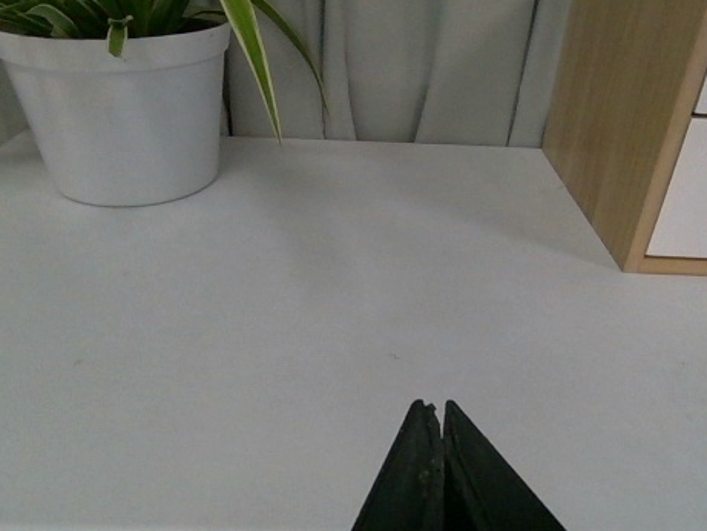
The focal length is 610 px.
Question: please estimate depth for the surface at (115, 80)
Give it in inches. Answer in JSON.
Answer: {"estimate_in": 17.9}

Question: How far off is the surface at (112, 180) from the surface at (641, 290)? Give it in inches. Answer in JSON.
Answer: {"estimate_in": 16.3}

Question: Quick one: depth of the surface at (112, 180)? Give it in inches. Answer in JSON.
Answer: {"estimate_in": 19.7}

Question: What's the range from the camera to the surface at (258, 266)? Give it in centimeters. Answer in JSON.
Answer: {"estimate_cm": 44.1}

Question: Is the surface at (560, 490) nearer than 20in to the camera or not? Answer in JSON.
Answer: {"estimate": true}

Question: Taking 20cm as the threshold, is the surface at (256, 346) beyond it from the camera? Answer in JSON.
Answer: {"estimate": true}

